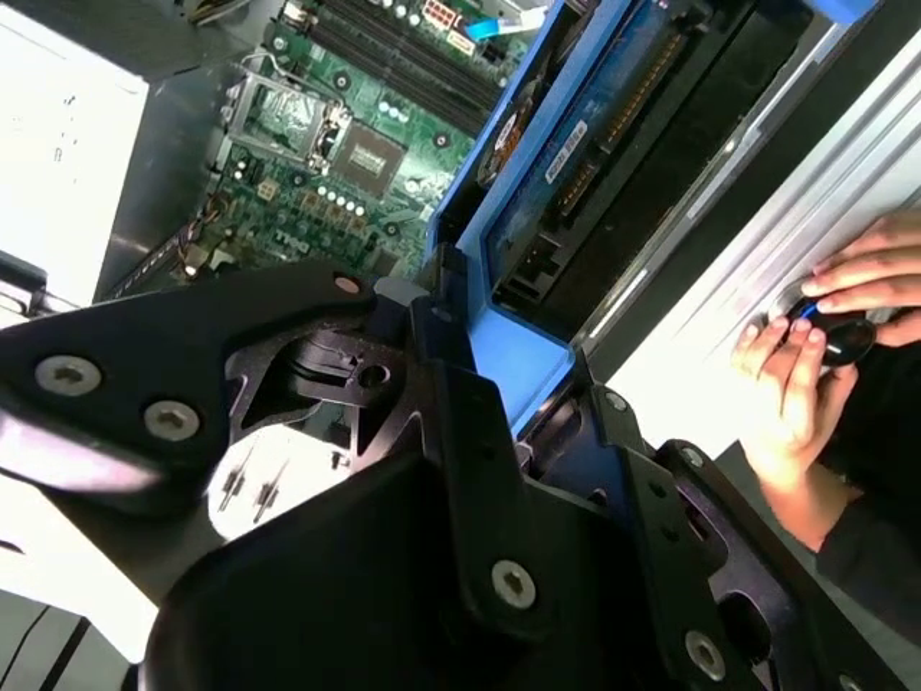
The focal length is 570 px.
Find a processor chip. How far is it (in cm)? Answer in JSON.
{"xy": [369, 159], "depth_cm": 39.4}
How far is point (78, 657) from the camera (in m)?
1.083
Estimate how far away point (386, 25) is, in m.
0.348
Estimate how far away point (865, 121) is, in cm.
40.2
